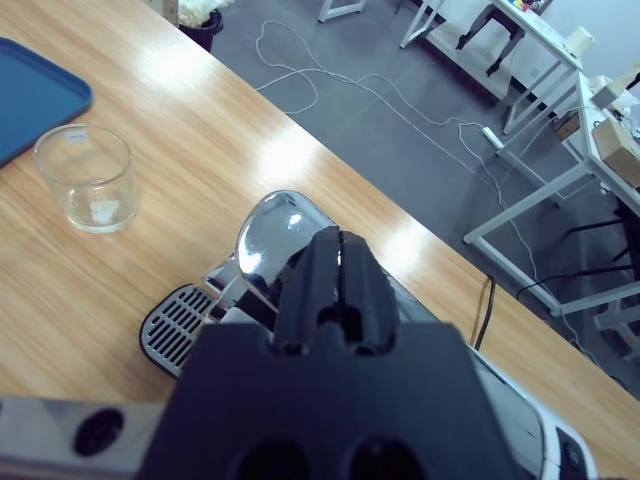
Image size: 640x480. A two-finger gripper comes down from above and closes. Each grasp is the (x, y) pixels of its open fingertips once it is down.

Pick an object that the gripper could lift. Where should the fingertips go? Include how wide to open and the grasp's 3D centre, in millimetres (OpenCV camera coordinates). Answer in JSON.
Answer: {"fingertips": [[31, 179], [142, 165]], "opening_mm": 90, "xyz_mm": [-227, -79, 280]}

